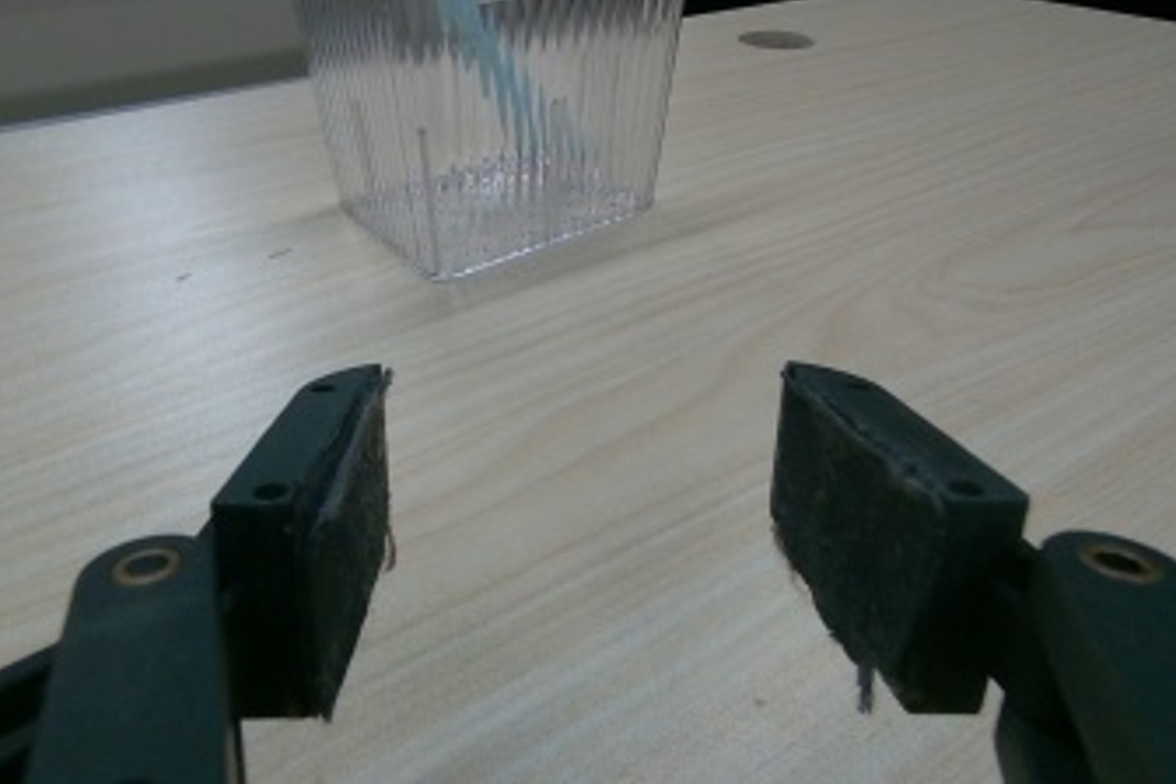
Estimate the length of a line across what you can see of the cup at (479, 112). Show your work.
True span ≈ 12.2 cm
Opposite edges: (320, 112), (666, 112)
Span in pixels = 666 − 320 = 346 px
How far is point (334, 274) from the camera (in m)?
0.255
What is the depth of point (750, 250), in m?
0.268
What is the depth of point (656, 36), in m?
0.248
